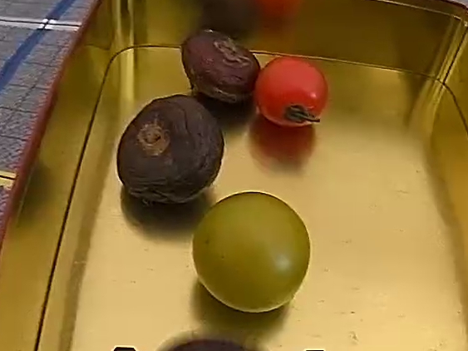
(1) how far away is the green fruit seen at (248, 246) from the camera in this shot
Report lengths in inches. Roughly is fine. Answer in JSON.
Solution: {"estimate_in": 6}
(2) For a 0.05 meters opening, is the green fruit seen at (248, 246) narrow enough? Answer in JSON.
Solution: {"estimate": true}
